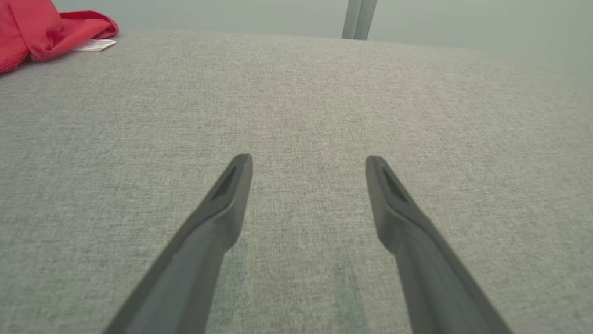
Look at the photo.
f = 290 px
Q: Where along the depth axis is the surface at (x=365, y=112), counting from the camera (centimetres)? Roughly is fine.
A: 21 cm.
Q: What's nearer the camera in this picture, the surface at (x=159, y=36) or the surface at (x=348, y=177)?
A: The surface at (x=348, y=177).
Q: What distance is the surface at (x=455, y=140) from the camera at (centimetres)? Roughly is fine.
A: 20 cm.
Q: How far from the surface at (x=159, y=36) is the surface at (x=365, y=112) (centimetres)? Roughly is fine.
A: 24 cm.
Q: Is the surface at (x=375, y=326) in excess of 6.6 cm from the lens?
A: Yes.
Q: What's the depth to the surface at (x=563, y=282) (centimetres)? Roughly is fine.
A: 14 cm.
